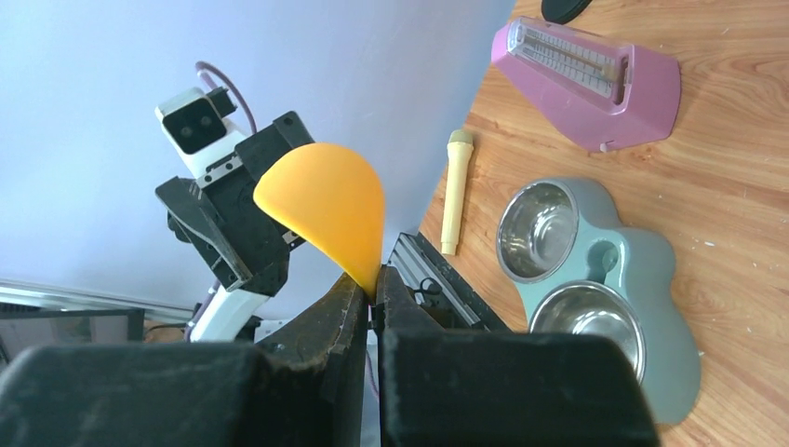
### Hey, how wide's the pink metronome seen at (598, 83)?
Just about 0.113 metres.

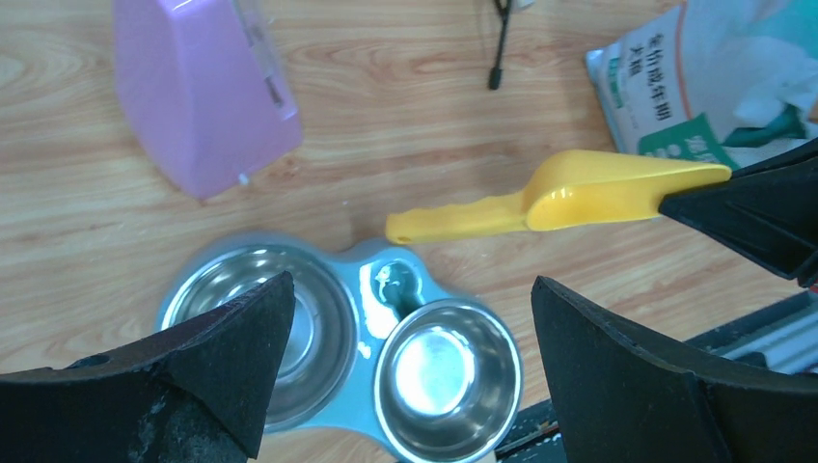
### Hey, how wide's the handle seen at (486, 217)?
Just about 0.025 metres.

